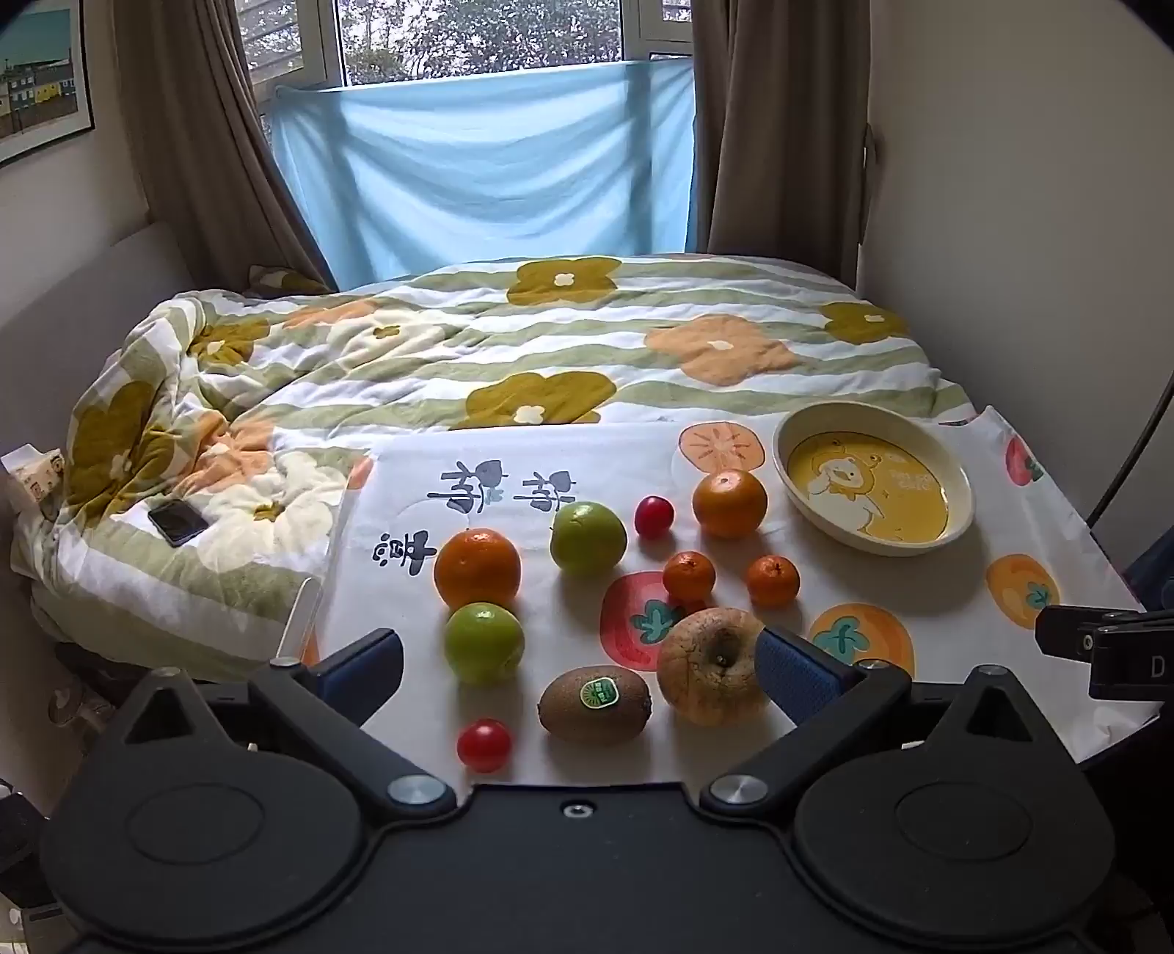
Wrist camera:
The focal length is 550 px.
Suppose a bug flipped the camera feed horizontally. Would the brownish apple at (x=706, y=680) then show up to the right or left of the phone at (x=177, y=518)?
left
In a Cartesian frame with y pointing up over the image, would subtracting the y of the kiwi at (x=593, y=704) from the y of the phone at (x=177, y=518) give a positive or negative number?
positive
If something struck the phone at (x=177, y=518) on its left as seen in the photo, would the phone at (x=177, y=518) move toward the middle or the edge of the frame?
the middle
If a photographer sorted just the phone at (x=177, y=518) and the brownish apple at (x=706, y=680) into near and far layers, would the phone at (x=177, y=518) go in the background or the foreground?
the background
